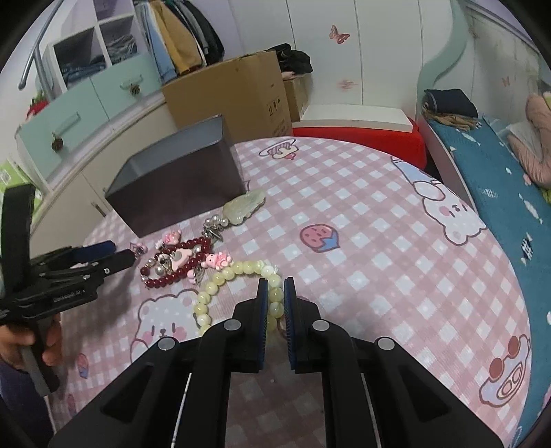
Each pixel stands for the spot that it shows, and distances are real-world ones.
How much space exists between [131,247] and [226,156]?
15.7 centimetres

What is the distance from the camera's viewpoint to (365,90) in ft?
3.472

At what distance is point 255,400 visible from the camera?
0.320ft

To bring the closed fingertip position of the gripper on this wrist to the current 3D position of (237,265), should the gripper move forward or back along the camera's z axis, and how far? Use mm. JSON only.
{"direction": "forward", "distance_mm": 31}

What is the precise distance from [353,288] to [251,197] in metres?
0.124

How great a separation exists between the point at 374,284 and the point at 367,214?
65 millimetres

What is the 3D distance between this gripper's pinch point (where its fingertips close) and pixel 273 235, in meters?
0.057

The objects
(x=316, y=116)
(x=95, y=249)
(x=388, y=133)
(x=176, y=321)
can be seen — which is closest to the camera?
(x=176, y=321)

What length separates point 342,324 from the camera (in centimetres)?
11.9

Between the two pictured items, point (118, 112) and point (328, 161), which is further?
point (118, 112)

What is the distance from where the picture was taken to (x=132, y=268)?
187mm

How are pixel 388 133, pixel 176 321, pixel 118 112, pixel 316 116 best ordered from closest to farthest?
1. pixel 176 321
2. pixel 118 112
3. pixel 388 133
4. pixel 316 116

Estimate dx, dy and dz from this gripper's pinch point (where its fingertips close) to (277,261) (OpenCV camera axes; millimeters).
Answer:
(0, -13, 31)

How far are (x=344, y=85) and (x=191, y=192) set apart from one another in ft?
4.454

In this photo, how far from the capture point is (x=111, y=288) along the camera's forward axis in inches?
6.91

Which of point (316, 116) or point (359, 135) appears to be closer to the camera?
point (359, 135)

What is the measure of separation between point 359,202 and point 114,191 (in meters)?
0.241

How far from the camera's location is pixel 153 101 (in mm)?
783

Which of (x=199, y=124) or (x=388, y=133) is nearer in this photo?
(x=199, y=124)

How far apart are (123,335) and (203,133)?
0.803ft

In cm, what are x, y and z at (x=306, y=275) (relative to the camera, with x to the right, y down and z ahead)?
(2.1, 3.1, 14.7)

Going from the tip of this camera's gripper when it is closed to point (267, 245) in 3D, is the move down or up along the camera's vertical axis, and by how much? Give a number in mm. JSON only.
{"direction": "up", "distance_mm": 25}

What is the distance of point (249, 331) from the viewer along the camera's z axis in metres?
0.079

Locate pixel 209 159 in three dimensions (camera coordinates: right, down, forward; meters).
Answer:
(-0.059, -0.064, 0.177)

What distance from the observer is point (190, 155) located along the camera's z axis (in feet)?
0.557

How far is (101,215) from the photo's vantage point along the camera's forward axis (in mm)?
578

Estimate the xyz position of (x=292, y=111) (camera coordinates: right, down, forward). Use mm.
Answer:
(88, -658, 1041)
